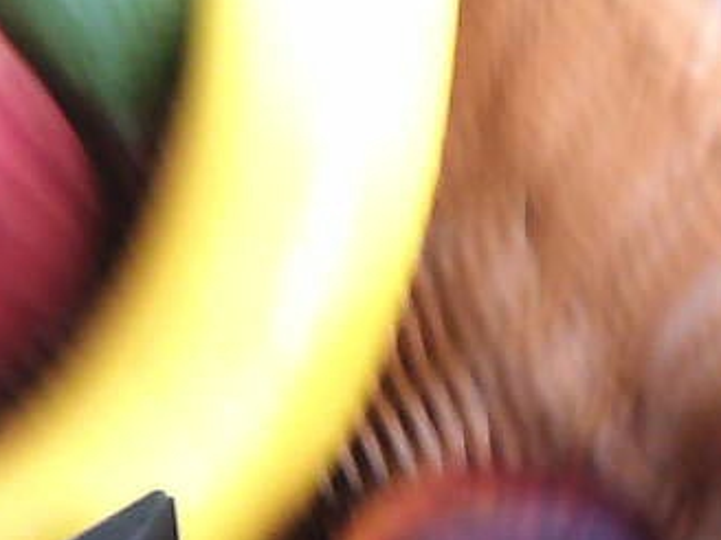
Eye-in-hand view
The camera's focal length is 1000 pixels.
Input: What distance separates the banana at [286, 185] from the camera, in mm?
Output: 155 mm.
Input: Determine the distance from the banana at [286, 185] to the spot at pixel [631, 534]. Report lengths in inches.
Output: 2.9 in.
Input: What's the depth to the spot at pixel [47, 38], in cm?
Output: 17.9 cm.
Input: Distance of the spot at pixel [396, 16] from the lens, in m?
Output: 0.155 m.
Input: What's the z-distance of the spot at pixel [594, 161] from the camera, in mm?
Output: 178 mm.
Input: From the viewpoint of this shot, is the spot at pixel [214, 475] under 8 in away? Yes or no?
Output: Yes.
